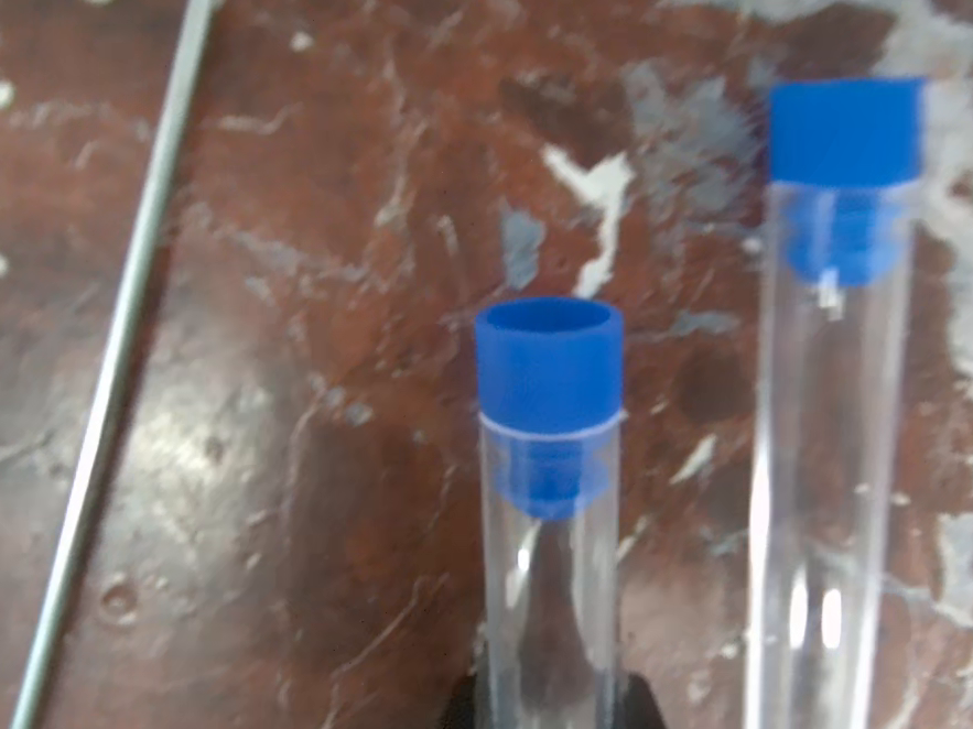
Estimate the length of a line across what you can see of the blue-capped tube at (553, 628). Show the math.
Actual size ≈ 1.5 cm
Edge pixels: (486, 628), (615, 628)
Apparent size = 615 - 486 = 129 px
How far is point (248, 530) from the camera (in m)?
0.090
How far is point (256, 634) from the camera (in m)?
0.093
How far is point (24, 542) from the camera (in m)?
0.086
